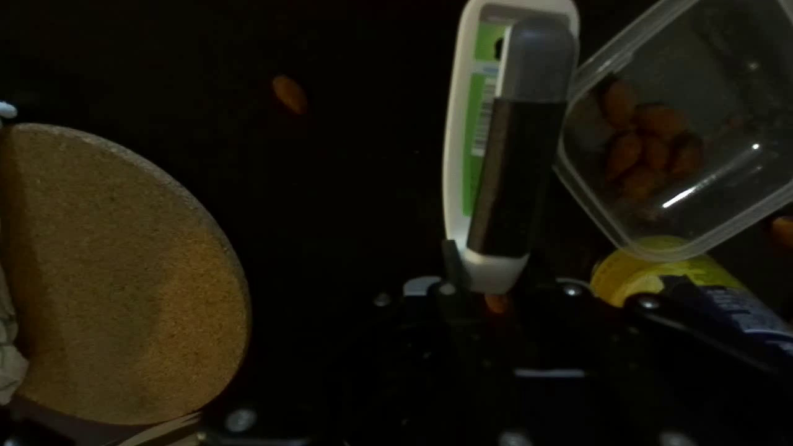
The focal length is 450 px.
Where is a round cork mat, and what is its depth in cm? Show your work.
Position in the image: (142, 279)
Endpoints: (8, 277), (241, 268)
Apparent size = sqrt((241 - 8)^2 + (277 - 268)^2) = 233 px
Physical size: about 12.4 cm
Distance = focal length * physical size / apparent size = 450 * 12.4 / 233 = 23.9 cm
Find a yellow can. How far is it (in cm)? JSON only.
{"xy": [730, 297], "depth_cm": 16.1}
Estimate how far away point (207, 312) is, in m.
0.237
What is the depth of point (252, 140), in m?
0.207
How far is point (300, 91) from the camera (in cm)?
19.5
